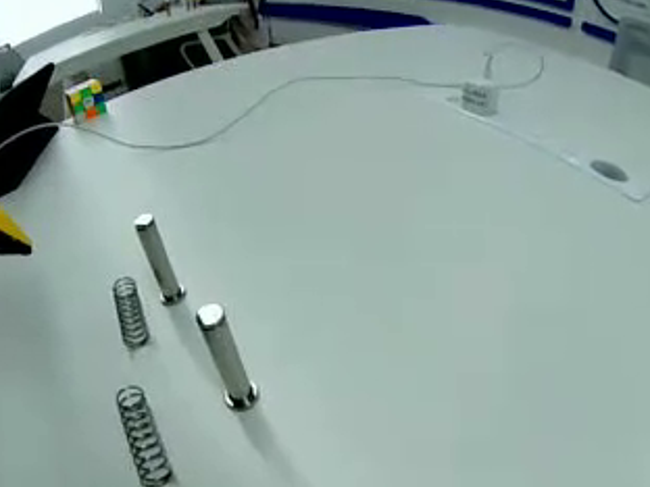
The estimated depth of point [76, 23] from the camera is 3399mm.
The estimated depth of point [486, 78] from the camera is 461mm.
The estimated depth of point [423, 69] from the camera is 636mm.
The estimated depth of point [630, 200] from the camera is 328mm.
